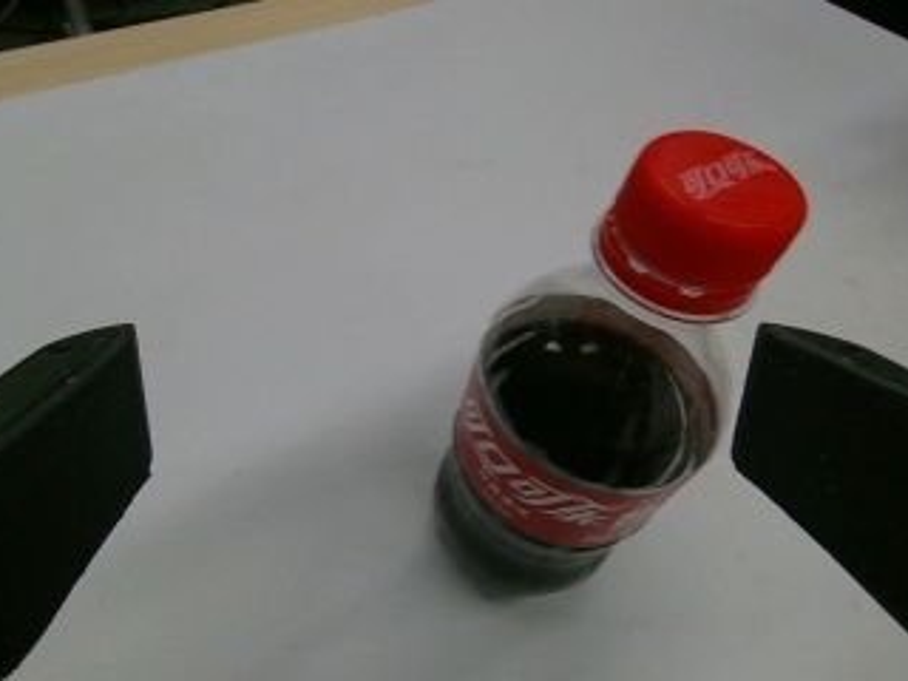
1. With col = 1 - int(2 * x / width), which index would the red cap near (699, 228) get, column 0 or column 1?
column 0
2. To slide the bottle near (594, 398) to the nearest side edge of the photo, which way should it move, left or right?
right
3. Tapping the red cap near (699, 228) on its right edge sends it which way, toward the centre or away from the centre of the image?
toward the centre
